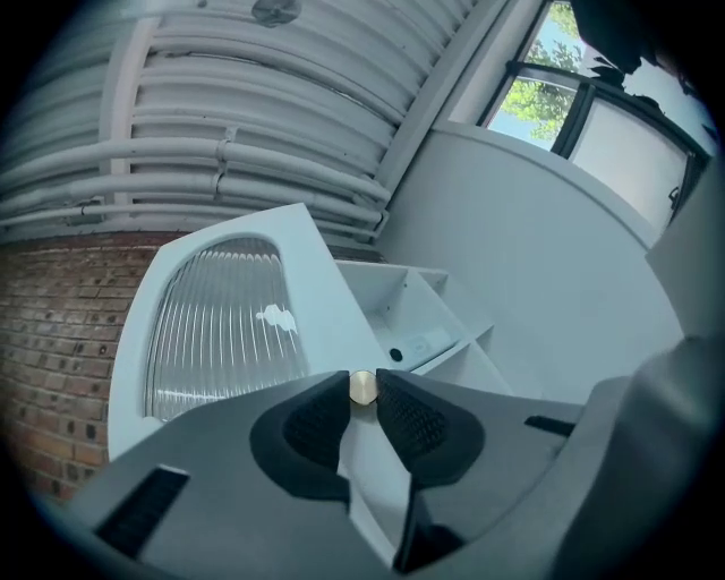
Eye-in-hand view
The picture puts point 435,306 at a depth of fifty-four centimetres.
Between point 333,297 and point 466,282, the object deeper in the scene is point 466,282.
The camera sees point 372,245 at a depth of one hundred fifty-four centimetres.
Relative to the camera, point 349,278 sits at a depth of fifty-two centimetres.
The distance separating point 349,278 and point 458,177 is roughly one hundred centimetres.
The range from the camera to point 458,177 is eighty-nine centimetres.
